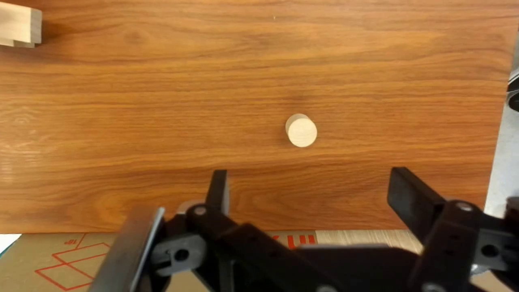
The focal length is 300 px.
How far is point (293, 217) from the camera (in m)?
0.37
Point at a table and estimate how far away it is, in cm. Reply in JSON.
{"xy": [142, 122], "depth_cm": 33.8}
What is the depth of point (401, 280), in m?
0.09
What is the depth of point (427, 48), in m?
0.31
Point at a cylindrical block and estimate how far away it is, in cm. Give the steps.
Position in the image: (302, 132)
Edge pixels: (288, 136), (314, 123)
Size in pixels = √((314 − 288)² + (136 − 123)²) = 29 px
Physical size ≈ 3.0 cm
Distance = focal length × physical size ÷ size in pixels = 300 × 3.0 ÷ 29 = 31.0 cm
